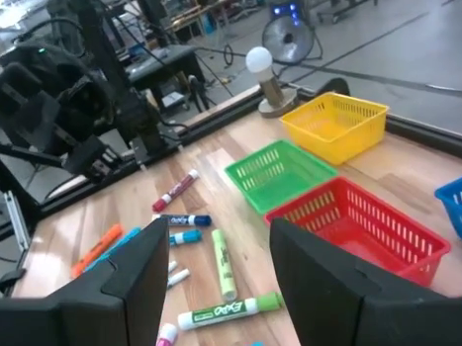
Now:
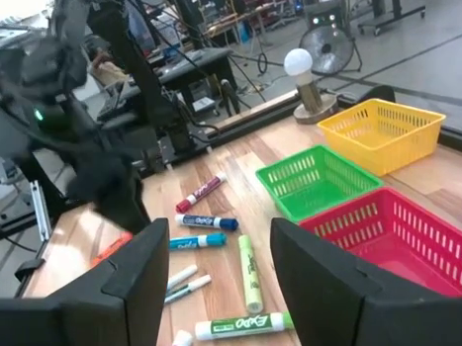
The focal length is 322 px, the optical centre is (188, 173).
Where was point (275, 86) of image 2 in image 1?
[241, 78]
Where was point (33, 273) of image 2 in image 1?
[15, 283]
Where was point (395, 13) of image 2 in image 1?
[350, 1]
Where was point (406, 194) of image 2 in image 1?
[357, 181]
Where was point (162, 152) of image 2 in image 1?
[135, 153]
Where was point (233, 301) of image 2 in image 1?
[211, 291]
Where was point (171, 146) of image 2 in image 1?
[143, 147]
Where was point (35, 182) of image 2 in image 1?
[8, 192]
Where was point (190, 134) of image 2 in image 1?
[161, 134]
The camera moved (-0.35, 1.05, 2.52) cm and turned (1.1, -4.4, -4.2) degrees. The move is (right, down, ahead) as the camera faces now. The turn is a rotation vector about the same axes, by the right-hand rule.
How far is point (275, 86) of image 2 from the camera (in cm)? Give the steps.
In image 1: (241, 78)
Lens distortion: small
Without the rotation = (241, 78) rotated by (-1.1, 4.4, 4.2) degrees = (273, 88)
Disparity in x = 273 - 275 = -2 px, too small to triangulate
Estimated depth ~ 357.1 cm
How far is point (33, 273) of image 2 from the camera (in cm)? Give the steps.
In image 1: (15, 283)
Lens distortion: small
Without the rotation = (15, 283) rotated by (-1.1, 4.4, 4.2) degrees = (37, 274)
Disparity in x = 37 - 33 = 4 px, too small to triangulate
Estimated depth ~ 61.6 cm
